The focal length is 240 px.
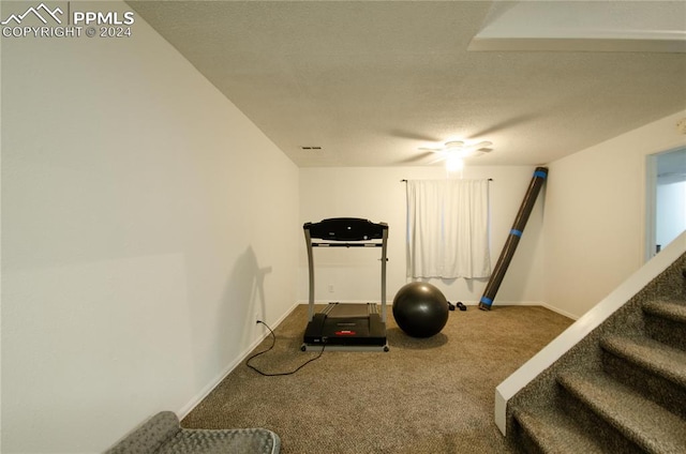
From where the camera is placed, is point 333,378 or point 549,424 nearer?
point 549,424

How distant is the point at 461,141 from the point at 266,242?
2.53 meters

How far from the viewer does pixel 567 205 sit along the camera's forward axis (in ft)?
11.1

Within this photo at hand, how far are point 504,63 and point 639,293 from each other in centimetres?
161

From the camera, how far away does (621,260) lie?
2.69 metres

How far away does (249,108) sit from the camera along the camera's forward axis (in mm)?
2125

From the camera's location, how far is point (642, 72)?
5.38 ft

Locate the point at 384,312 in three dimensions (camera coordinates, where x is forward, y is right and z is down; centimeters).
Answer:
(269, 46, 96)

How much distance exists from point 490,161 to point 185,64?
3928 mm

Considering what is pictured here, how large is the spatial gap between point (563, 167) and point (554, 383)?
11.2 ft

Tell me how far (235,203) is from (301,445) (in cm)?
177

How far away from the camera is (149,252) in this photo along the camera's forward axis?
1274mm

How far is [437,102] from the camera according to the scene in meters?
2.01

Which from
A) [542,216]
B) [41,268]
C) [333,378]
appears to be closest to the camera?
[41,268]

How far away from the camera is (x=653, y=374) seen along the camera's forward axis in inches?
43.9

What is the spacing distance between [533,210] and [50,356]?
202 inches

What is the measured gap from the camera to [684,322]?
1.19m

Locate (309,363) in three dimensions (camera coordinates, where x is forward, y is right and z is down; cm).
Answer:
(216, -30, 123)

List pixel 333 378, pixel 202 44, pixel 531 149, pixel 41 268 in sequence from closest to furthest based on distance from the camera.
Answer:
pixel 41 268, pixel 202 44, pixel 333 378, pixel 531 149

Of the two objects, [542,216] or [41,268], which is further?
[542,216]

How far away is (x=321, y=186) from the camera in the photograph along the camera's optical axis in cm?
406

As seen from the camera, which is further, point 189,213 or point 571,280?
point 571,280

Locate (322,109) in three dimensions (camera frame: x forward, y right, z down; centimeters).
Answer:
(214, -19, -105)
